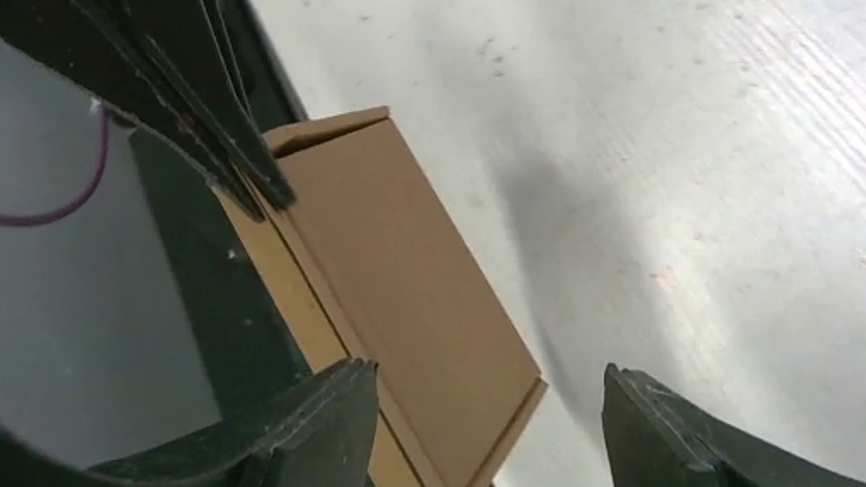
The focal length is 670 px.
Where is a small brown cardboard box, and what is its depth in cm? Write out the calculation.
Pixel: (373, 276)
Endpoints: (290, 125), (488, 484)
Span in the image = √((488 − 290)² + (484 − 125)²) = 410 px
True span ≈ 13.0 cm
Depth = focal length × true span / span in the image = 670 × 13.0 / 410 = 21.2 cm
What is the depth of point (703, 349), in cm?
27.8
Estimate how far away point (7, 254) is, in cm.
43.5
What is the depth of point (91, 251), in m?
0.44
